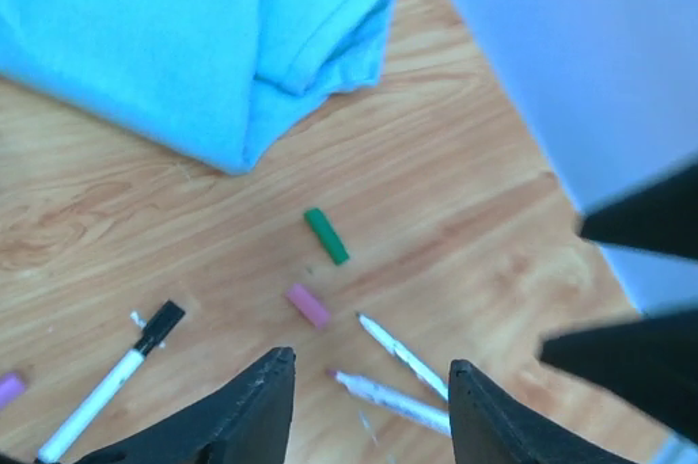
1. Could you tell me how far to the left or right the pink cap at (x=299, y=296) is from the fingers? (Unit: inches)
left by 1.9
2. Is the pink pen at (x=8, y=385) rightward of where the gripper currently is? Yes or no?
no
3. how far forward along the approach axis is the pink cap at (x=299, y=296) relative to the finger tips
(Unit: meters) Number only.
0.137
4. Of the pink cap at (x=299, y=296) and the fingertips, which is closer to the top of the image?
the pink cap at (x=299, y=296)
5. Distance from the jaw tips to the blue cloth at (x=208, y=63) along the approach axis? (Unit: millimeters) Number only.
238
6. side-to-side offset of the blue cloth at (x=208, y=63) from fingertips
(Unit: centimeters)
left by 10.6
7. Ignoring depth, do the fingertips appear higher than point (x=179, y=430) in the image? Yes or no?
yes
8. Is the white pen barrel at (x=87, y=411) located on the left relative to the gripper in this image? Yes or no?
yes
